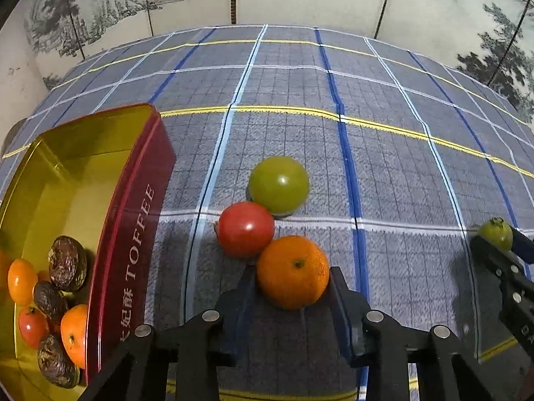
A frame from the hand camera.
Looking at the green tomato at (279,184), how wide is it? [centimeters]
About 3.5 centimeters.
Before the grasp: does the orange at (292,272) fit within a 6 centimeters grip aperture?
Yep.
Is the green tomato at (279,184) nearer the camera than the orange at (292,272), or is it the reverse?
The orange.
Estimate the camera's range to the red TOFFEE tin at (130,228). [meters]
About 0.103 meters.
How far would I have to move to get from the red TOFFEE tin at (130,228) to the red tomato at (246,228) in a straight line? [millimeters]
About 66 millimeters.
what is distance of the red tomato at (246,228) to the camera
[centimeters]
About 11.5 centimeters.
